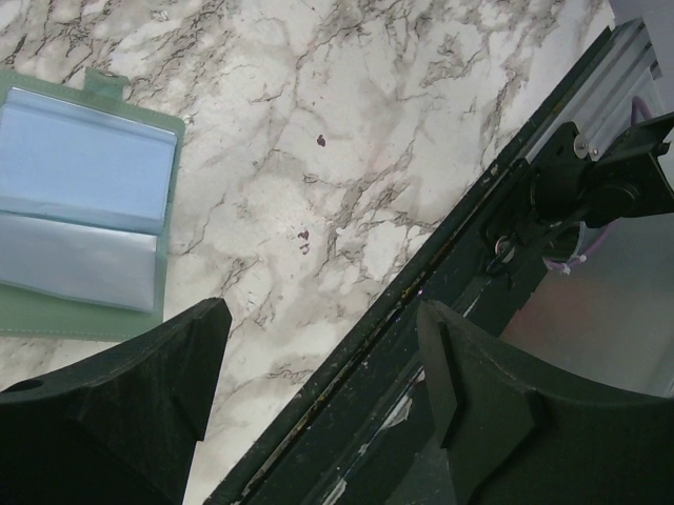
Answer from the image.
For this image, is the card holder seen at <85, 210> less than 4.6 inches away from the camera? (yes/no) No
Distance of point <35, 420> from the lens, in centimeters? Roughly 5.7 centimeters
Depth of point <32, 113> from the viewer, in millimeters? Roughly 243 millimeters
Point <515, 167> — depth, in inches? Roughly 18.1 inches
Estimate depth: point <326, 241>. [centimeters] Roughly 35.2 centimeters
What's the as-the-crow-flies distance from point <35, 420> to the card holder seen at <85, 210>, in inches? Roughly 9.4 inches
